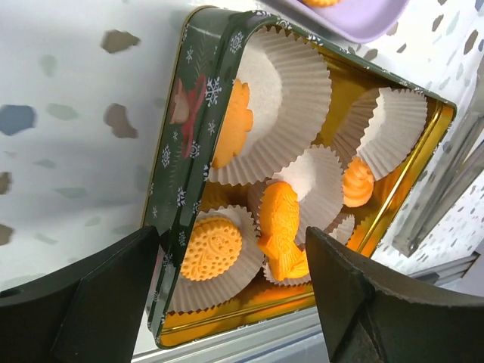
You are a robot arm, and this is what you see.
To drag the lilac tray @ (360, 20) toward the middle of the image, which side of it do you hold, left or right? left
Which way should the lilac tray @ (360, 20) slide to get closer to the centre of the photo, right or left? left
